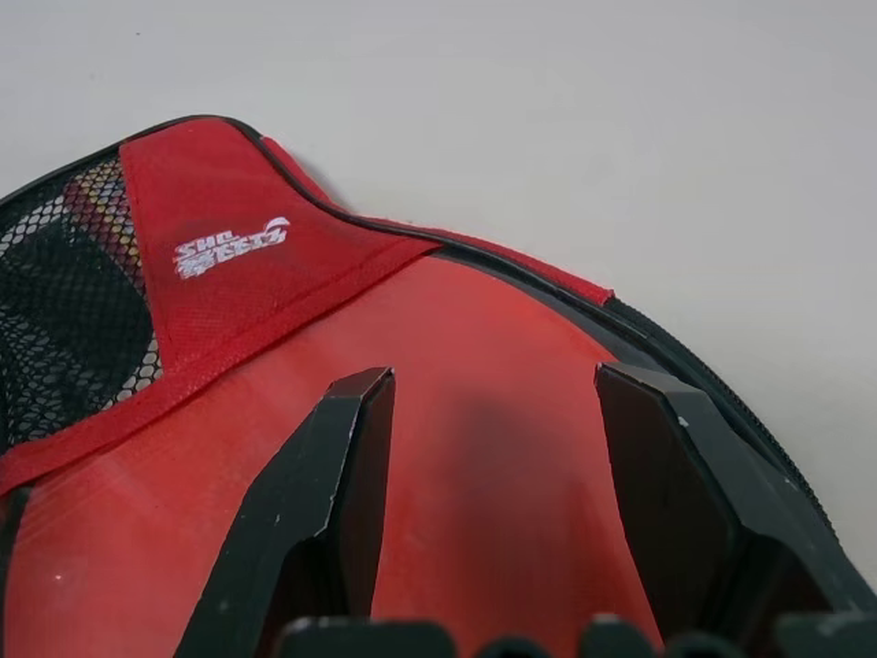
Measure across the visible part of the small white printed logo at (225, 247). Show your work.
Actual size ≈ 3.6 cm
Endpoints: (175, 264), (284, 228)
Apparent size = √((284 - 175)² + (264 - 228)²) = 115 px
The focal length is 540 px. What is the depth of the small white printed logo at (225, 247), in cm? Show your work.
Distance from the camera = focal length × actual size / apparent size = 540 × 3.6 / 115 = 16.9 cm
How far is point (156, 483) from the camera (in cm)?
13.0
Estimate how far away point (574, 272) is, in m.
0.170
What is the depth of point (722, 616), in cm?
6.5
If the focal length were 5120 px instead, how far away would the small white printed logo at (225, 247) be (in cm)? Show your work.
Distance from the camera = focal length × actual size / apparent size = 5120 × 3.6 / 115 = 160.3 cm
